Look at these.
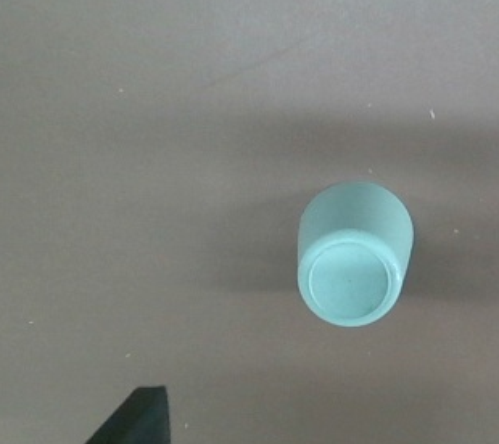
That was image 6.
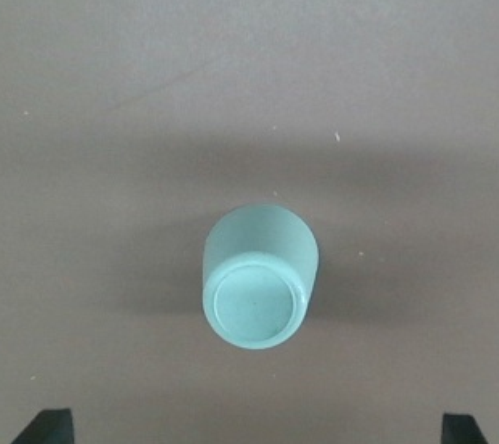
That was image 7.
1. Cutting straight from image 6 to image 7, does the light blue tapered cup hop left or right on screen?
left
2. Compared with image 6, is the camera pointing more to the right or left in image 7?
right
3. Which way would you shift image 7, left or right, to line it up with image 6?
right
